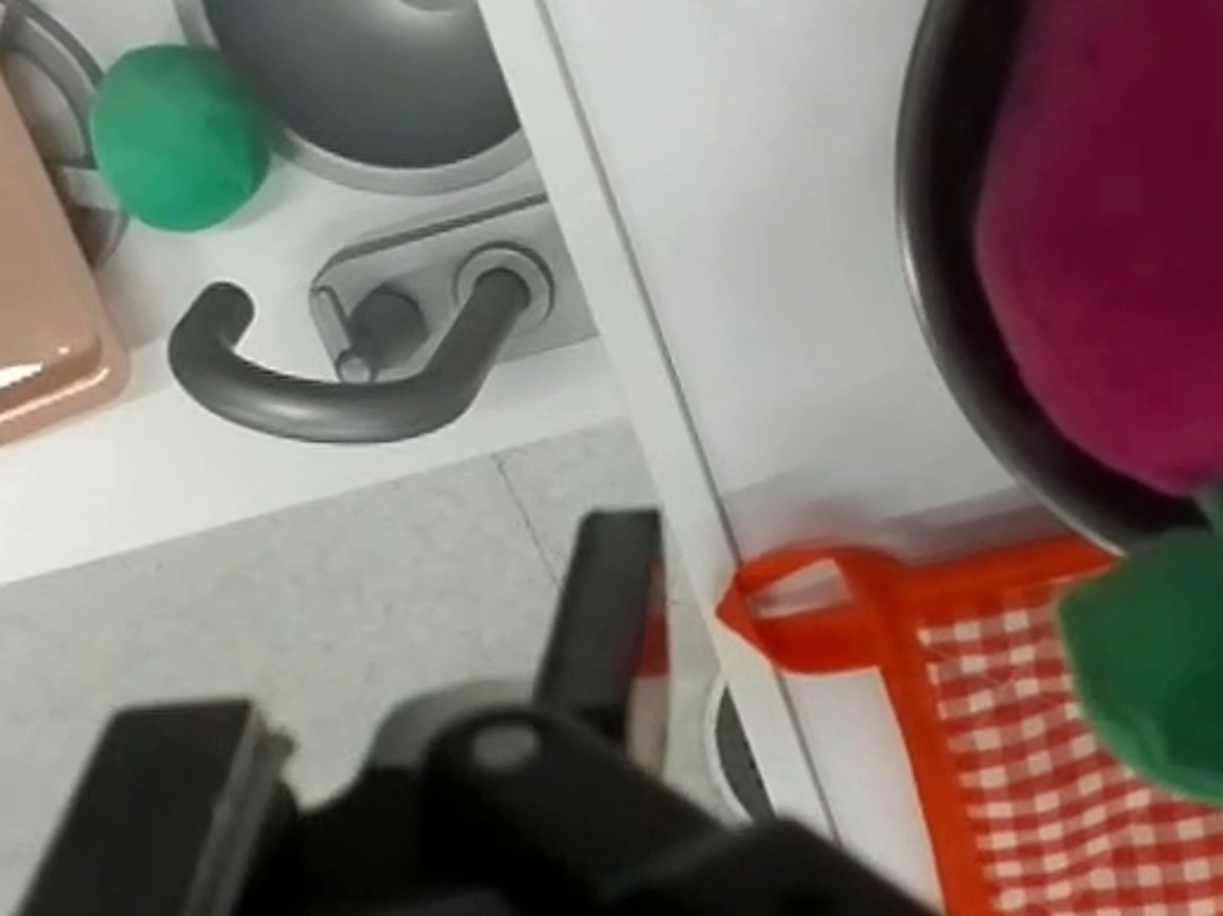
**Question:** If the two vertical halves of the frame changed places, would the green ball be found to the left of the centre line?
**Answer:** no

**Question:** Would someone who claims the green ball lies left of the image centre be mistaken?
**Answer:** no

